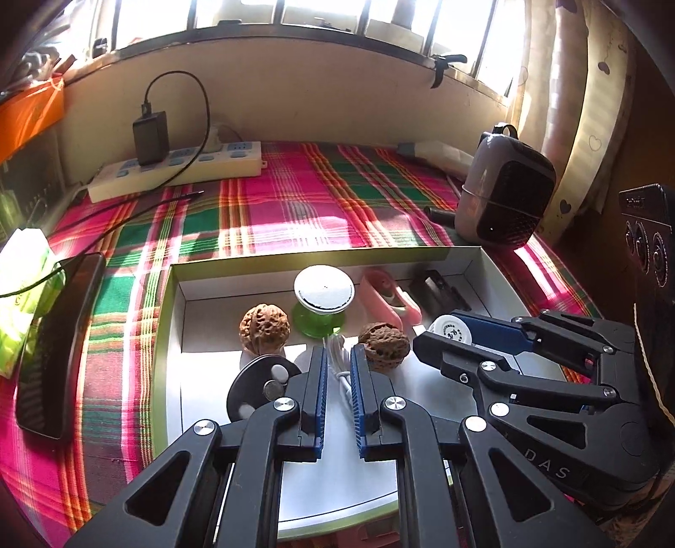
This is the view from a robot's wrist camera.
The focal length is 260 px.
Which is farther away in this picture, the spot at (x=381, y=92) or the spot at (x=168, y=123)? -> The spot at (x=381, y=92)
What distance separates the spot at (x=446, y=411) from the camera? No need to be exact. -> 138 mm
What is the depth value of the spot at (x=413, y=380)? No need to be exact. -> 150 mm
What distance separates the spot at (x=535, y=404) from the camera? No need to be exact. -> 74 mm
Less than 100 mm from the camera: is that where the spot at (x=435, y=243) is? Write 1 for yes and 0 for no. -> 0
